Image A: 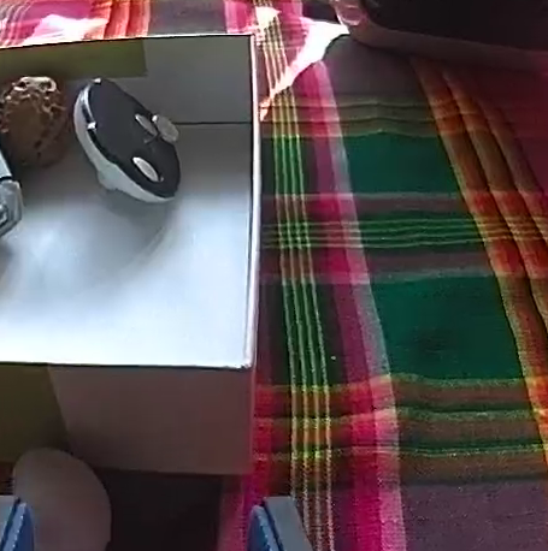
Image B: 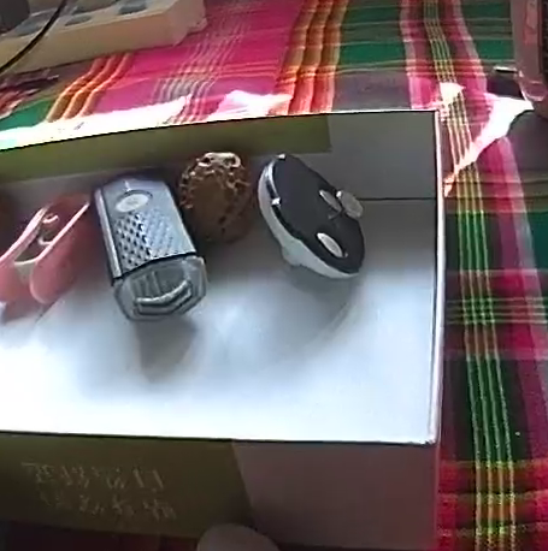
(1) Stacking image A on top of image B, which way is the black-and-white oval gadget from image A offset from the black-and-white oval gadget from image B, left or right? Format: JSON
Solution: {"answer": "left"}
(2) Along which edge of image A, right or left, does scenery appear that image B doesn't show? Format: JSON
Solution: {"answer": "right"}
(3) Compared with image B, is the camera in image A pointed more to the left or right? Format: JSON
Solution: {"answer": "right"}
